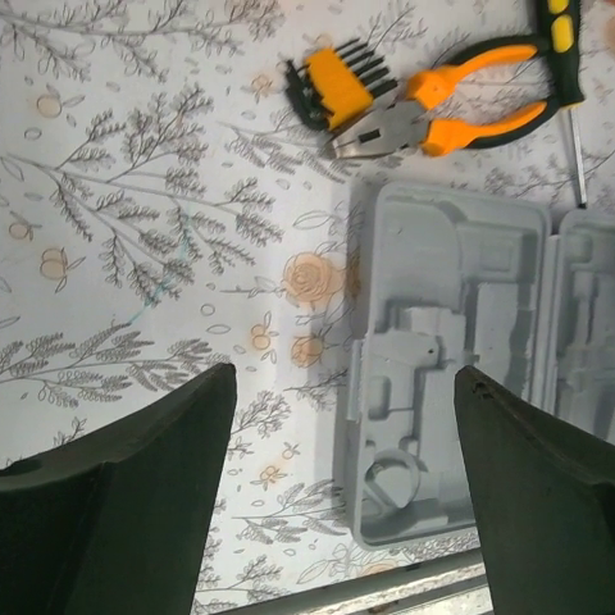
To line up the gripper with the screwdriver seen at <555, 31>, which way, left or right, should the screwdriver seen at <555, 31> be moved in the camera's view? left
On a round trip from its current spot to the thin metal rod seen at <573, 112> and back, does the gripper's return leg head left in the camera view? yes
